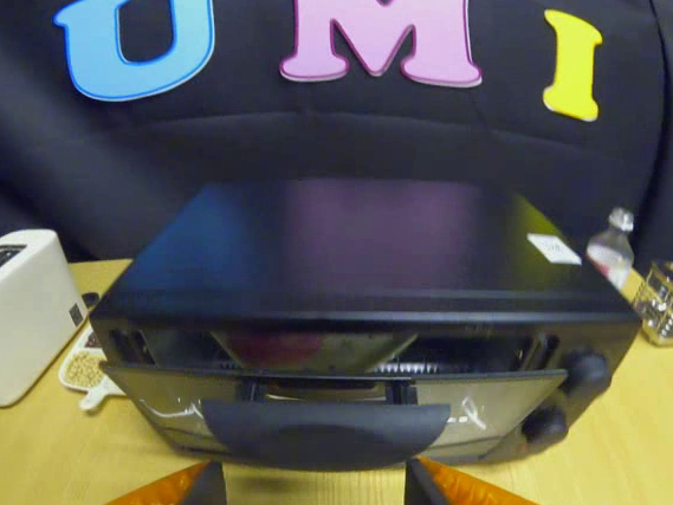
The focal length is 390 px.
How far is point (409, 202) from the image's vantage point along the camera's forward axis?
320 mm

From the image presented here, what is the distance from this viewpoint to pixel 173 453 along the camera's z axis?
273 millimetres

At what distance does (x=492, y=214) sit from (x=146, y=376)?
0.286 metres

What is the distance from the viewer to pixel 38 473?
0.225 m

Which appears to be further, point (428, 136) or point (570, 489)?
point (428, 136)

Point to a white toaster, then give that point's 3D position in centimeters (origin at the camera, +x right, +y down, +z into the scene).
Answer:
(5, 313), at (-36.2, 5.7, 30.6)

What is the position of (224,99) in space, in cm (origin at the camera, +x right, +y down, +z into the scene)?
(-19.5, -32.9, 64.1)

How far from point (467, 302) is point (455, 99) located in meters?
0.650

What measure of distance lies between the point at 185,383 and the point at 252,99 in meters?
0.620

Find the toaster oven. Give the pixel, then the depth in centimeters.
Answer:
(357, 325), 18.1 centimeters

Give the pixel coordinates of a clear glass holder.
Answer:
(668, 302)

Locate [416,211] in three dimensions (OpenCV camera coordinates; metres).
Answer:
(0.064, -0.039, 0.304)

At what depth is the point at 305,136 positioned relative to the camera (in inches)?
27.36

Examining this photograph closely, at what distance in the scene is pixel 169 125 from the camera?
0.646m

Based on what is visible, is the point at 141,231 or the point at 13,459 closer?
the point at 13,459

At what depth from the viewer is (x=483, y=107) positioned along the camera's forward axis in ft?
2.299

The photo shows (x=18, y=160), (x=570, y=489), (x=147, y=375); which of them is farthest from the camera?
(x=18, y=160)

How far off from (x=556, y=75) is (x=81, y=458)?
1086mm

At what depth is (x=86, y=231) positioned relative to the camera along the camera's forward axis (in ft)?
2.306

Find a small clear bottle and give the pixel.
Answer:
(610, 246)

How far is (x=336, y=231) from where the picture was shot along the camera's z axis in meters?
0.267
